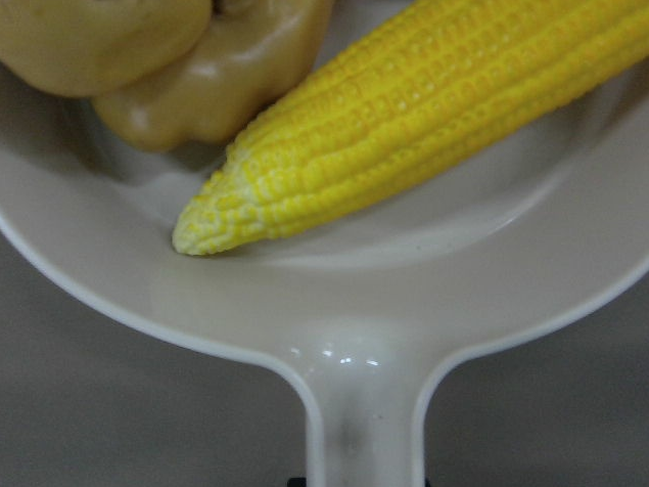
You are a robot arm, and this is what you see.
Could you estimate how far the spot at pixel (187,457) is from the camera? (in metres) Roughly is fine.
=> 0.19 m.
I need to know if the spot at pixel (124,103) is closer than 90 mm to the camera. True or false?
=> False.
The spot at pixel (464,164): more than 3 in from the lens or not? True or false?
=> True.
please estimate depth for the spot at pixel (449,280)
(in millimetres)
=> 165 mm.
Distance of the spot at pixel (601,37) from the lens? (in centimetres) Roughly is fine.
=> 13 cm.
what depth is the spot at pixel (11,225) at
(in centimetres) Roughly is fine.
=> 12 cm.
